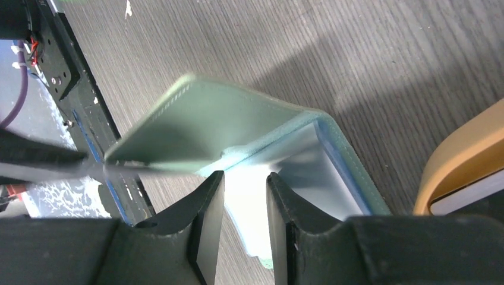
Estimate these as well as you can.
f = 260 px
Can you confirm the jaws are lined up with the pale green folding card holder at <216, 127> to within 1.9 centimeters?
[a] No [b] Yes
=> a
